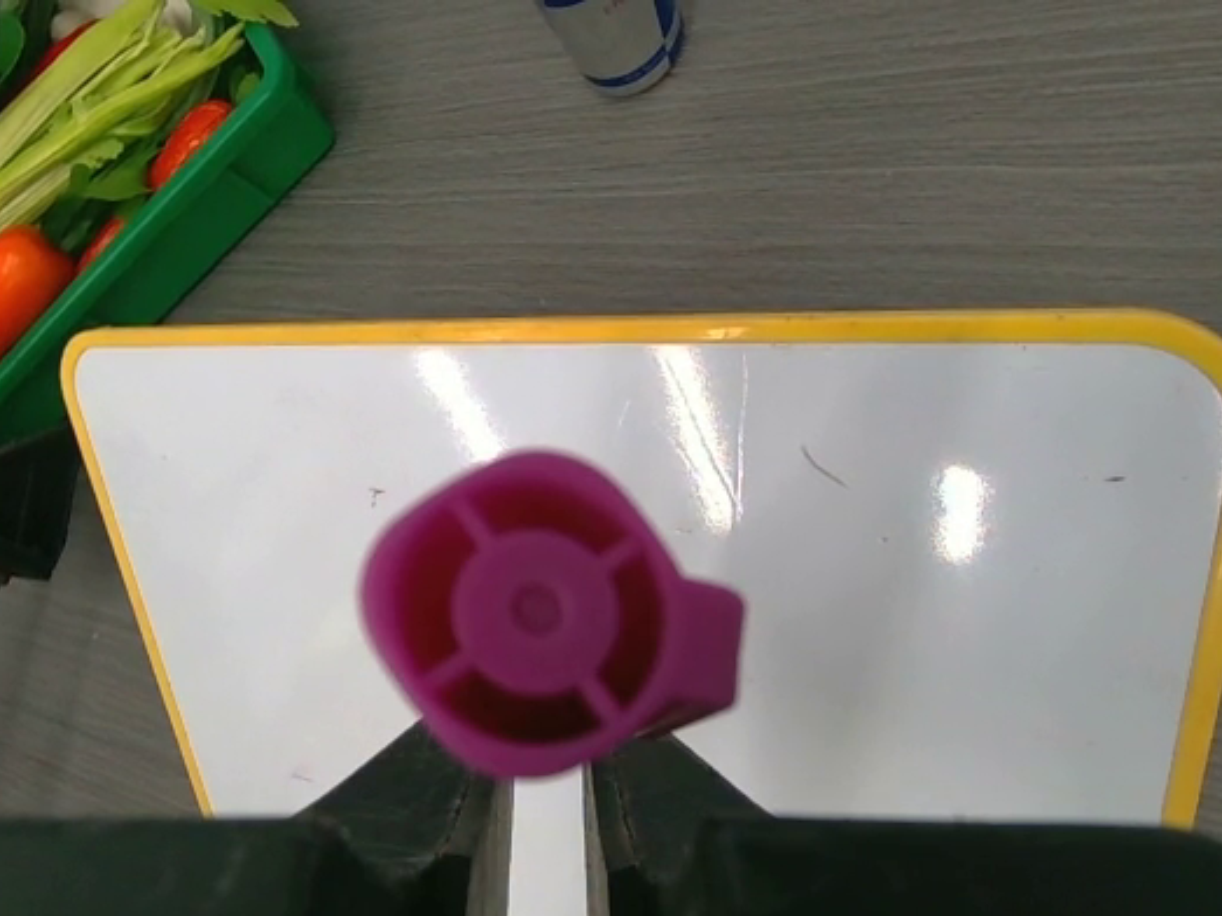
Question: Tell me how far into the scene the magenta marker near (533, 618) sits, measured from the camera. Measure in cm. Leave out the unit.
Answer: 6.5

Question: What gripper opening do I need for the magenta marker near (533, 618)? Measure in cm. Leave out the unit.
Answer: 2.1

Question: How far are the whiteboard near (975, 519) and the green tray near (274, 139) from each other? Measure in cm. Leave out the unit.
Answer: 43.8

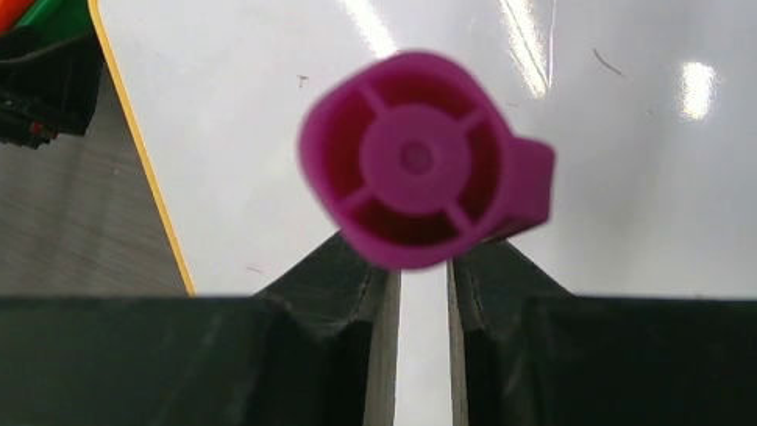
Question: Tell me how far into the scene the whiteboard near (717, 100) sits, measured from the camera. Measure in cm. Leave out the unit.
Answer: 18.4

Question: How far are the whiteboard near (717, 100) and the magenta marker near (422, 172) from each other? Measure in cm. Leave out the unit.
Answer: 14.7

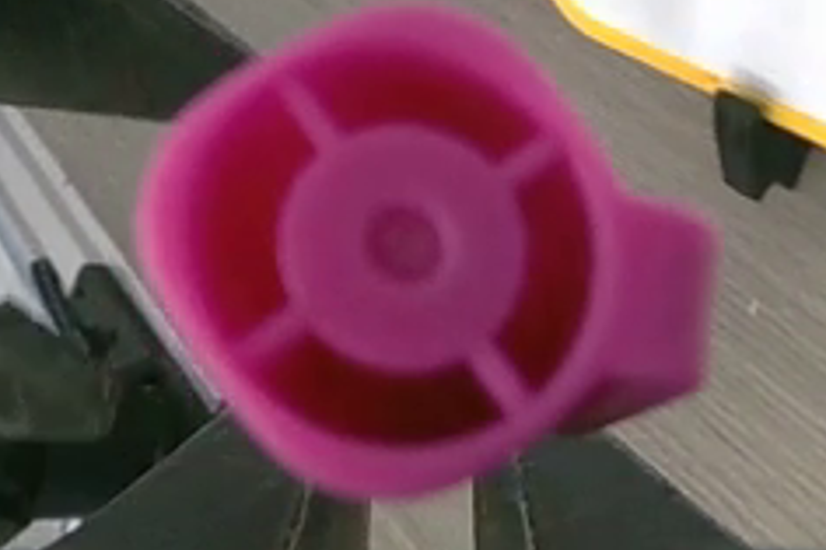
Question: Tell me how far into the scene the pink marker near (400, 257) sits, measured from the camera. Measure in cm. Leave out the unit.
Answer: 6.4

